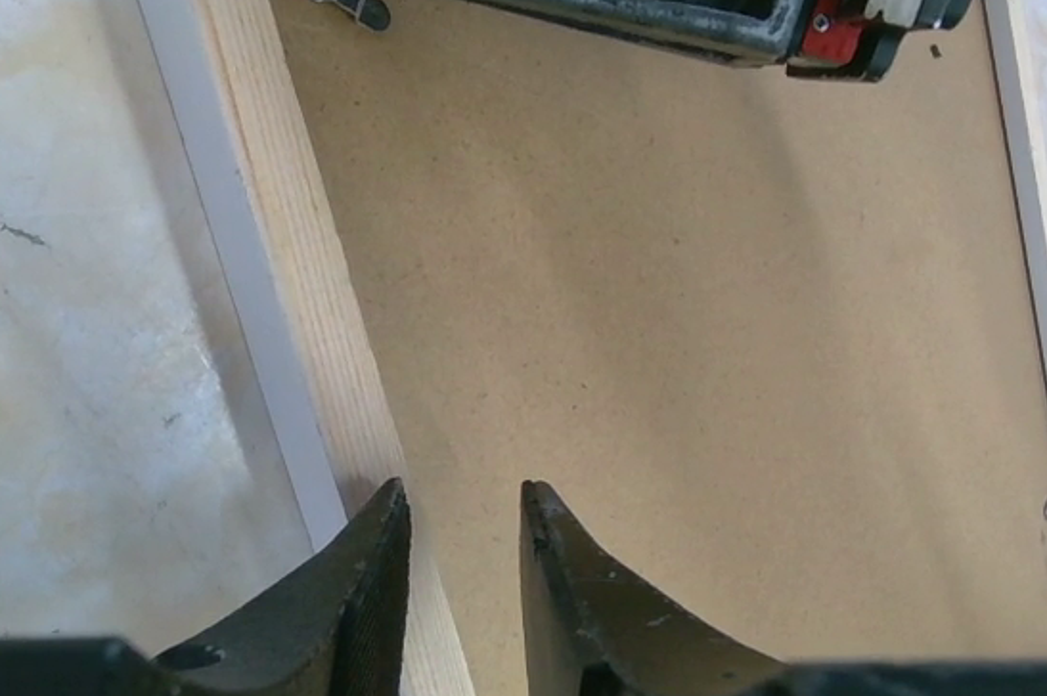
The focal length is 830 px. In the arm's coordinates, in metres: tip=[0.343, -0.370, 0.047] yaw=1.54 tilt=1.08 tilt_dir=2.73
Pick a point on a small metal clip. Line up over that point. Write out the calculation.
Small metal clip: pixel (362, 2)
Going straight down, the gripper lands at: (383, 498)
Gap right in the image ≈ -0.014 m
Gap up in the image ≈ 0.098 m
Image right, in the arm's axes = (cos(yaw), sin(yaw)) = (cos(1.54), sin(1.54)) = (0.031, 1.000)
Image up, in the arm's axes = (-sin(yaw), cos(yaw)) = (-1.000, 0.031)
Move = gap right * image right + gap up * image up = -0.014 * (0.031, 1.000) + 0.098 * (-1.000, 0.031) = (-0.098, -0.011) m
New position = tip + move = (0.343, -0.370) + (-0.098, -0.011) = (0.245, -0.381) m
Distance to move = sqrt((-0.098)^2 + (-0.011)^2) = 0.099 m
Lined up before moving (within 0.02 m)? 0.099 >= 0.02, so no
